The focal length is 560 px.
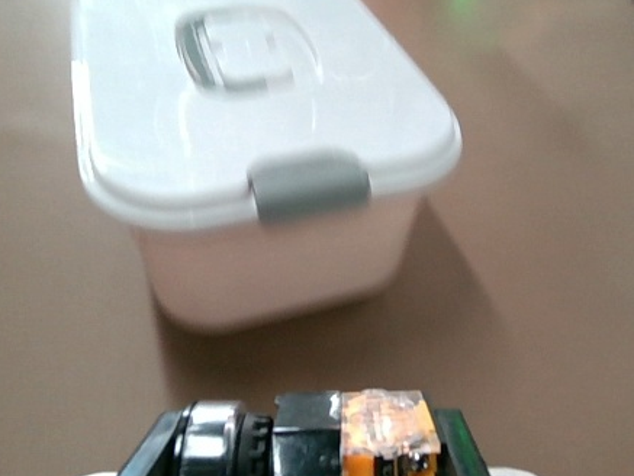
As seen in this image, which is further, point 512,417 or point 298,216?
point 512,417

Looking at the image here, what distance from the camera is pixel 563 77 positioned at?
0.72 metres

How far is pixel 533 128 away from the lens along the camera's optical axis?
2.070 feet

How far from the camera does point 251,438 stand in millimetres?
137

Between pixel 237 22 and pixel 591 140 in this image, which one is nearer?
pixel 237 22

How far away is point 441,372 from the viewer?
0.41 meters

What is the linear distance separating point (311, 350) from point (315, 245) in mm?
96

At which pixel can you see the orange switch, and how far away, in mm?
[364,465], 122 mm

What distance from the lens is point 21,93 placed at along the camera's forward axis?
63.8 cm

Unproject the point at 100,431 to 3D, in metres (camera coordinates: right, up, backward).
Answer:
(-0.138, -0.124, -0.371)

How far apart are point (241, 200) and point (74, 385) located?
0.633 feet

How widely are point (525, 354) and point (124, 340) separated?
298mm

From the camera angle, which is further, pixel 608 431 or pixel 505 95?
pixel 505 95

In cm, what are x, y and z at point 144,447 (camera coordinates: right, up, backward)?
(-4.2, -5.1, -14.0)

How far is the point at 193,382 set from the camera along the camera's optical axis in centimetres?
39.6

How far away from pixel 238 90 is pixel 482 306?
25.2 cm

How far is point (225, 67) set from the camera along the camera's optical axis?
392mm

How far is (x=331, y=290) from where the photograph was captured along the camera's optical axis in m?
0.43
